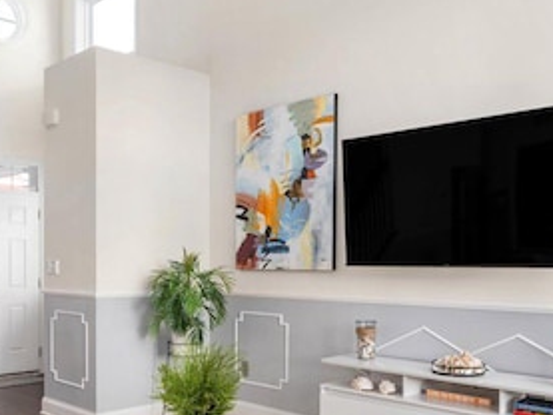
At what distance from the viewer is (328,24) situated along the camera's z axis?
15.0 ft

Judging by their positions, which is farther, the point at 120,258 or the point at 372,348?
the point at 120,258

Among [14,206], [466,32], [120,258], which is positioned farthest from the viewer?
[14,206]

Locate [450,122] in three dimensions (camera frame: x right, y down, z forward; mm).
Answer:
(983, -472, 3890)

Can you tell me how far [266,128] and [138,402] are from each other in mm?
2249

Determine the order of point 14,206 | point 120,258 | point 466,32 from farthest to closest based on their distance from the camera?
1. point 14,206
2. point 120,258
3. point 466,32

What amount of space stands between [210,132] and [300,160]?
103 cm

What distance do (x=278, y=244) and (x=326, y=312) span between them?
2.00 ft

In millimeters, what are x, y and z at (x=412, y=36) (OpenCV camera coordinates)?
(805, -1015, 4132)

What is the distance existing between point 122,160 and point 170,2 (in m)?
1.64

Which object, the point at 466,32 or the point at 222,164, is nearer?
the point at 466,32

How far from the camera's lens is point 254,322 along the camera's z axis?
484 cm

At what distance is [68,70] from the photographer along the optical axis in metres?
4.95

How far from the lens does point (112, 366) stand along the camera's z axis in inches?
180

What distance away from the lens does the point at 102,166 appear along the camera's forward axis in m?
4.66

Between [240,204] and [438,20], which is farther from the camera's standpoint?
[240,204]

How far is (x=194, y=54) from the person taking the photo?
17.9 feet

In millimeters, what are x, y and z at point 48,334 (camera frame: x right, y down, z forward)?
(-1820, 1011, 4977)

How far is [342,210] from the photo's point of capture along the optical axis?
14.4 feet

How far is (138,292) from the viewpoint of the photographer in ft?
15.7

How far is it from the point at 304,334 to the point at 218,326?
0.82 metres

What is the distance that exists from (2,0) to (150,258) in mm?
3618

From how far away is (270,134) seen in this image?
4775 millimetres
